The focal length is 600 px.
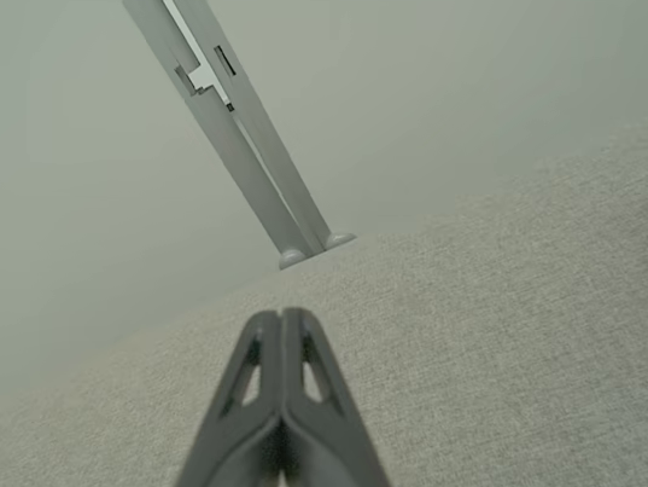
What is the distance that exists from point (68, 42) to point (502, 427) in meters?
0.634

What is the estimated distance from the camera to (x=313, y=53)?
66.8 centimetres

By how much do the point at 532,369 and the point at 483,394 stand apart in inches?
0.91

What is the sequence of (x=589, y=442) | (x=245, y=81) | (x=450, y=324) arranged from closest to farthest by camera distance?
(x=589, y=442) < (x=450, y=324) < (x=245, y=81)

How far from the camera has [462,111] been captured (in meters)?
0.699

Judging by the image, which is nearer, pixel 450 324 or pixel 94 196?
pixel 450 324

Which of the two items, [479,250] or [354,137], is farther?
[354,137]

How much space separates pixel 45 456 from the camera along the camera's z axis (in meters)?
0.376

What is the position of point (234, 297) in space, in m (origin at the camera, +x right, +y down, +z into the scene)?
(-0.070, 0.043, 0.460)

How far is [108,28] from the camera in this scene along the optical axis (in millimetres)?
657

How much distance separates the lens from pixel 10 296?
830mm

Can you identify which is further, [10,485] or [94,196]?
[94,196]

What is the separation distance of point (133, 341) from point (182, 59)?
0.351 meters

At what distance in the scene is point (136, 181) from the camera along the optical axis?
2.443 feet

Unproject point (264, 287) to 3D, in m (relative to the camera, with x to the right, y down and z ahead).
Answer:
(-0.045, 0.033, 0.450)

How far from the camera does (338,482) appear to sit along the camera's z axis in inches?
2.70

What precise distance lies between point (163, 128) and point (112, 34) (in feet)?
0.387

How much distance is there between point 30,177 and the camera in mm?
740

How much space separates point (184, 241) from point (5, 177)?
9.67 inches

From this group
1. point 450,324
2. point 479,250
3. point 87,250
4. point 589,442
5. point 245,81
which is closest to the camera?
point 589,442

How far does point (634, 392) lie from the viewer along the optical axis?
228 mm

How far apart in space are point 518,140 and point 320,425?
0.689 metres

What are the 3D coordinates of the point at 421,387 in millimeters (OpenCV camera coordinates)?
(45, 66, 276)
